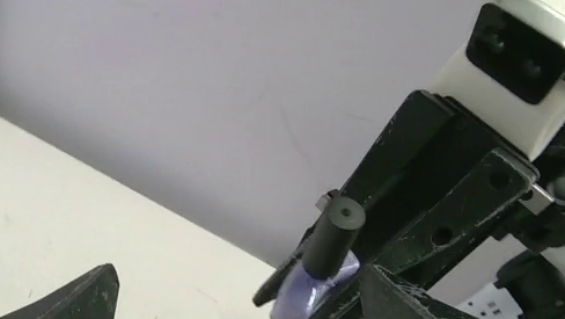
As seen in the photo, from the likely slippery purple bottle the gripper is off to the left.
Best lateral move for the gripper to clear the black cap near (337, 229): left.
